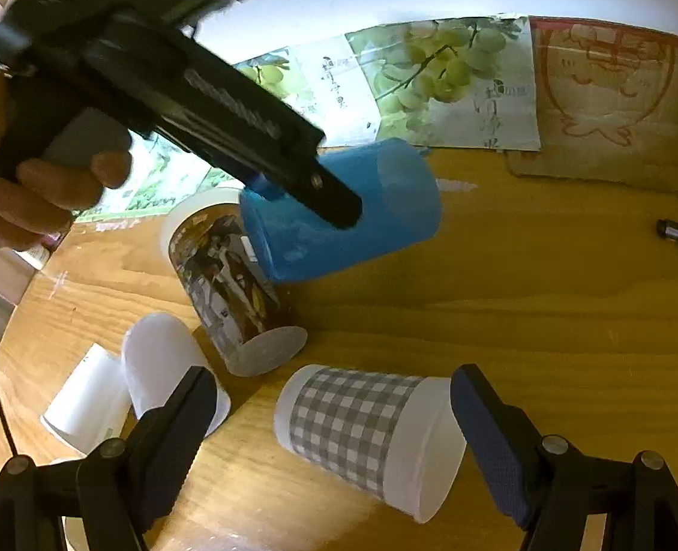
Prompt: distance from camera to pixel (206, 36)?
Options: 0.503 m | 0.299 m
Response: 0.299 m

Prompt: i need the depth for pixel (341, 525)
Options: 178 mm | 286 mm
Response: 178 mm

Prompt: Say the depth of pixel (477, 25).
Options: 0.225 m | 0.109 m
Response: 0.225 m

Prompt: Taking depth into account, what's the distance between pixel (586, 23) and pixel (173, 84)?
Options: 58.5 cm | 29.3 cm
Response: 29.3 cm

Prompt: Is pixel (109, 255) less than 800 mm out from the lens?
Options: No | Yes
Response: Yes

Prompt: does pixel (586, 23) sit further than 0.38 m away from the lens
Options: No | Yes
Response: No

